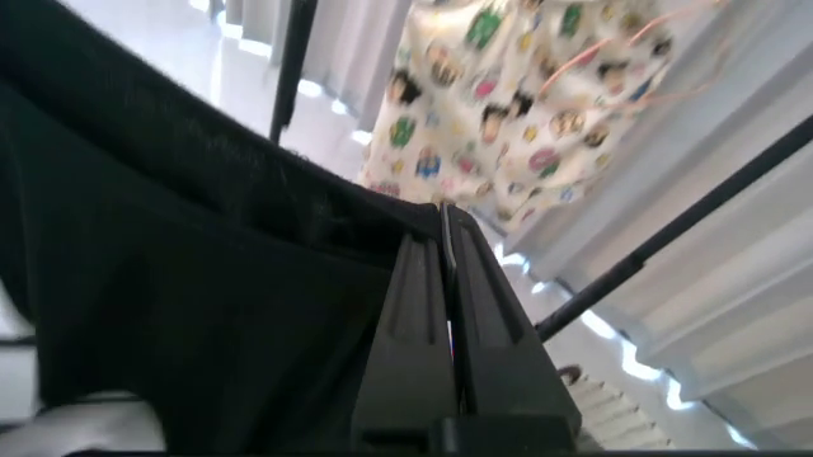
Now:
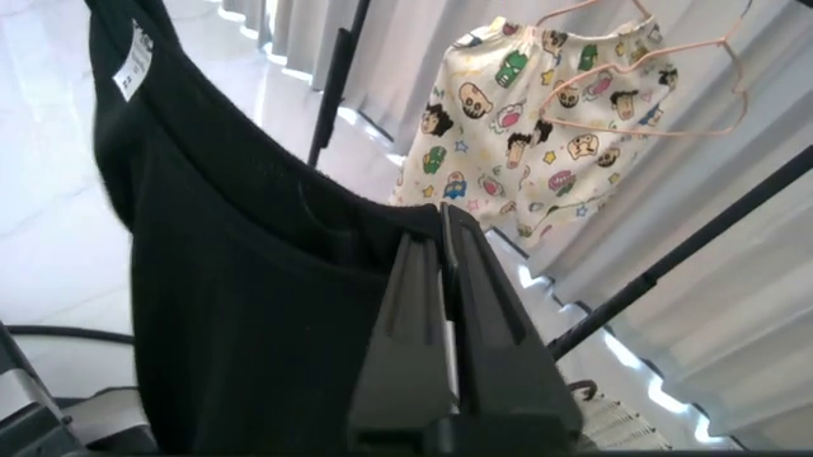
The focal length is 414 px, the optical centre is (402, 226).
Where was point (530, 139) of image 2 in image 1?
[508, 111]
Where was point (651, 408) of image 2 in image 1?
[627, 378]
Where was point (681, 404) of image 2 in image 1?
[654, 370]
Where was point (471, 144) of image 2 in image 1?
[443, 116]
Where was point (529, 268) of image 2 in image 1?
[504, 245]
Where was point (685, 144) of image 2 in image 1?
[662, 113]
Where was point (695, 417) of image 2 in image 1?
[667, 382]
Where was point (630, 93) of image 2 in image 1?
[620, 65]
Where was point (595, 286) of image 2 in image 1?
[575, 263]
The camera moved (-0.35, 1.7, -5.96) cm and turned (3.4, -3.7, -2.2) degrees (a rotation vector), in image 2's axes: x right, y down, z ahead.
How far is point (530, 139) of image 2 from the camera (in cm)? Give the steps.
Match in image 1: (508, 111)
Lens distortion: small
With the camera's turn undone = (508, 111) rotated by (-3.4, 3.7, 2.2) degrees = (539, 140)
Disparity in x = 539 − 530 = 9 px, too small to triangulate
Estimated depth ≈ 64.2 cm
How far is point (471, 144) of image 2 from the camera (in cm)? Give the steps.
Match in image 1: (443, 116)
Lens distortion: small
With the camera's turn undone = (443, 116) rotated by (-3.4, 3.7, 2.2) degrees = (473, 143)
Disparity in x = 473 − 471 = 2 px, too small to triangulate
Estimated depth ≈ 62.8 cm
